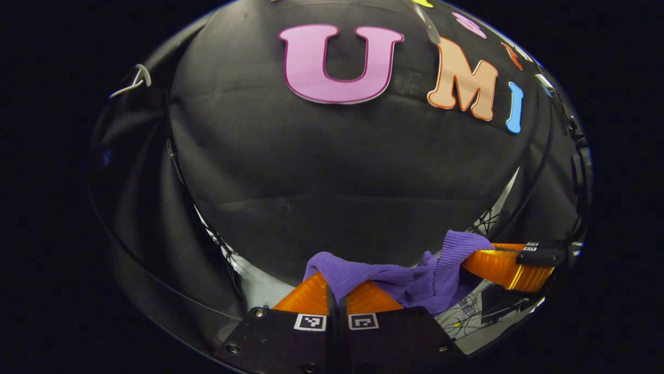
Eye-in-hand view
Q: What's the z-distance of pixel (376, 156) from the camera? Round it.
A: 18 inches
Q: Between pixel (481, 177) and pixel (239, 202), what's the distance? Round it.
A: 34 inches
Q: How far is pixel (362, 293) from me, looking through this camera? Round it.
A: 4 inches
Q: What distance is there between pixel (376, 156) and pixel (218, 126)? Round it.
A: 17 inches
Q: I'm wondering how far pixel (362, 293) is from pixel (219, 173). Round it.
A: 19 inches
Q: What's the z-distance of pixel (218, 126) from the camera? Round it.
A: 14 inches
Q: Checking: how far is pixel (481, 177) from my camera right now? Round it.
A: 19 inches
